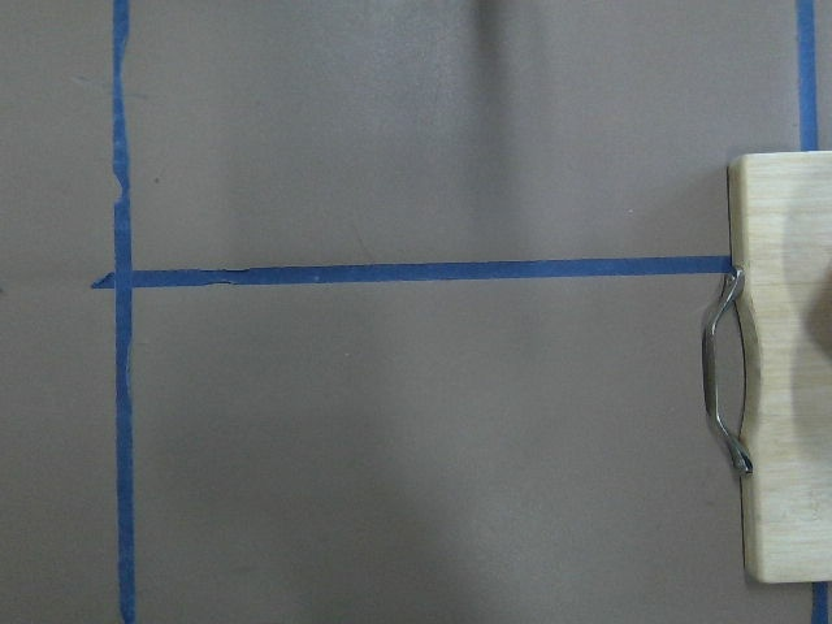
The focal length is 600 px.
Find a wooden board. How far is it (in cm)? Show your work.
Position in the image: (781, 191)
Endpoints: (780, 154), (780, 581)
Size in pixels = 581 − 154 = 427 px
True size ≈ 23.8 cm
Depth = focal length × true size ÷ size in pixels = 600 × 23.8 ÷ 427 = 33.4 cm
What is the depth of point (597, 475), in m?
0.349
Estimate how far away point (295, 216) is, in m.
0.352
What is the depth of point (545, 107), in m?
0.351
